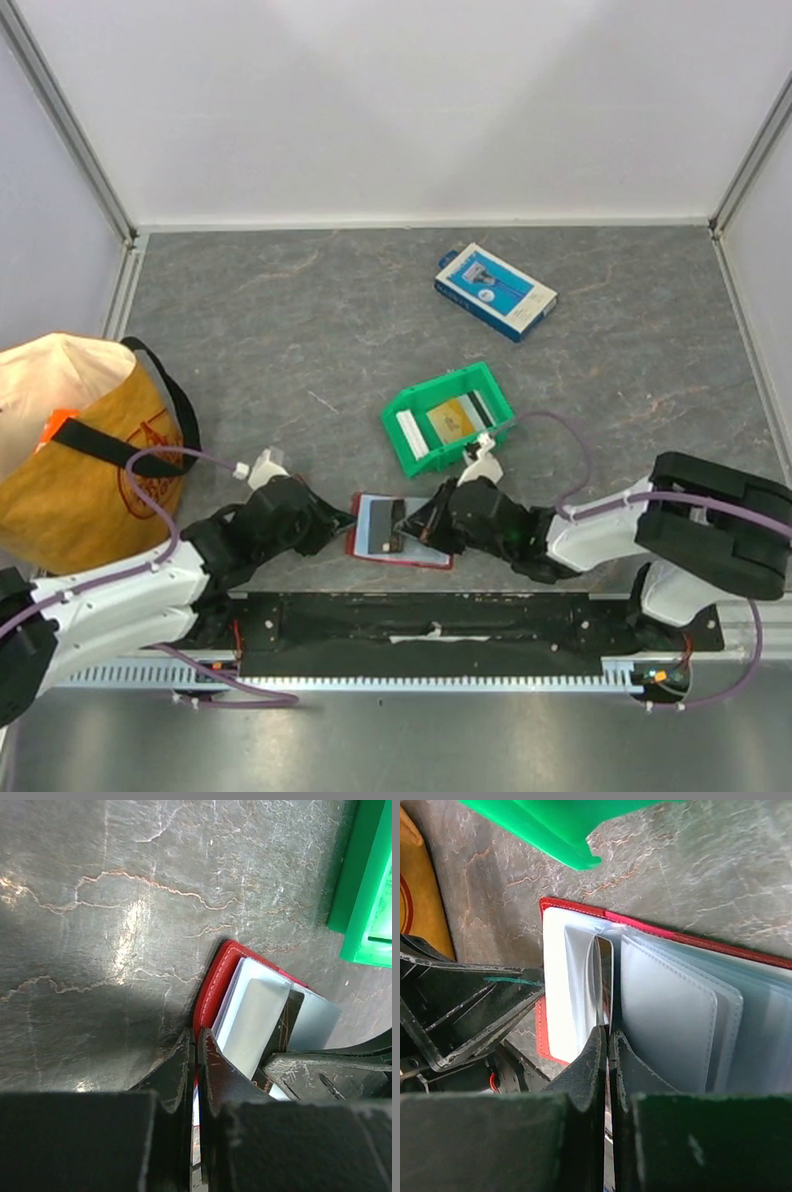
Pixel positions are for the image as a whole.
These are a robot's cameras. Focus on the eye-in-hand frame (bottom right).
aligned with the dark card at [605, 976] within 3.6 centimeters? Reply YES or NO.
YES
